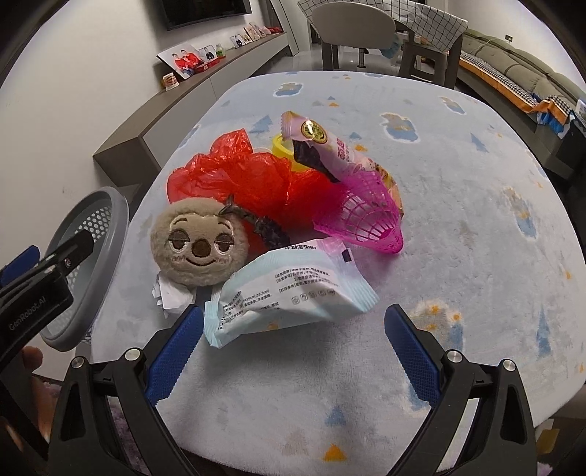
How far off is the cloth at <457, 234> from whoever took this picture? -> Roughly 174 mm.
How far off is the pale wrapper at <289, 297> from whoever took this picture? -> Roughly 115 mm.
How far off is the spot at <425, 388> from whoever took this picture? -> Roughly 62 mm.
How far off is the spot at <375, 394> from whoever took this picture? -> Roughly 123 mm.
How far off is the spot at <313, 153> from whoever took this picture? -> Roughly 132 mm.
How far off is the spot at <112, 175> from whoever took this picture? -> Roughly 659 mm.
